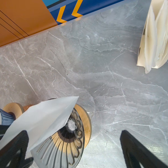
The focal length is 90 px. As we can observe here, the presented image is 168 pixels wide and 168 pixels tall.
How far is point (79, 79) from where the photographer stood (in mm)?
359

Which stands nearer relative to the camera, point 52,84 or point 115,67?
point 115,67

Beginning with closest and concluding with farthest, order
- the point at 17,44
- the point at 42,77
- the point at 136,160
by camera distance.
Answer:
the point at 136,160, the point at 42,77, the point at 17,44

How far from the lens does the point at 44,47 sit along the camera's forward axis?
0.448 meters

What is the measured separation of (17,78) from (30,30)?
0.858 ft

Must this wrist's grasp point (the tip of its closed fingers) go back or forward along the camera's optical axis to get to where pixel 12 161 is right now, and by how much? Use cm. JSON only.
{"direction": "back", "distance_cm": 2.4}

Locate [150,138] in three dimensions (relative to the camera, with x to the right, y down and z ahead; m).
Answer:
(0.172, 0.133, 0.268)

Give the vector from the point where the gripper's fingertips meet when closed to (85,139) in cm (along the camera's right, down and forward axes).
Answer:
(1.2, 5.7, 9.9)

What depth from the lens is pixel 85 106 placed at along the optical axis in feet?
1.092

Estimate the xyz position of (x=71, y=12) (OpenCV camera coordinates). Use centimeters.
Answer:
(-6.0, -31.1, 42.5)

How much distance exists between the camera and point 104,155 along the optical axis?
0.943 feet

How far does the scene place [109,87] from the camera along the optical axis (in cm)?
32.3

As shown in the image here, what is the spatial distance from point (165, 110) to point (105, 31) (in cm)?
30.5

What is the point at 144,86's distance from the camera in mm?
296

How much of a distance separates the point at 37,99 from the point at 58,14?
381 mm

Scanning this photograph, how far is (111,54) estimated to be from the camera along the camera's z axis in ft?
1.131

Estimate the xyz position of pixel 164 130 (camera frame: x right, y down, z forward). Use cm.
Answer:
(20.3, 11.1, 26.4)

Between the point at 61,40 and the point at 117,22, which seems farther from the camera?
the point at 61,40

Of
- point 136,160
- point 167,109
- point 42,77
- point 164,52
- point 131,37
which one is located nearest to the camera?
point 136,160

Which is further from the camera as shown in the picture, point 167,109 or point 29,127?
point 167,109

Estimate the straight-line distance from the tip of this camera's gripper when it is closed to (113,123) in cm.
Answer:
23.4

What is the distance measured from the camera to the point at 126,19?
13.98 inches

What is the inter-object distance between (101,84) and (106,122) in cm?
11.4

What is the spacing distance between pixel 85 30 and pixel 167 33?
27.4 cm

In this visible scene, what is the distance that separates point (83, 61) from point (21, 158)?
12.94 inches

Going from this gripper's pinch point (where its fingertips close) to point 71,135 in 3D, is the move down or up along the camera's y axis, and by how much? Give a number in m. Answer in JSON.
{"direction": "down", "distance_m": 0.059}

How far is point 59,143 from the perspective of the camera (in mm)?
197
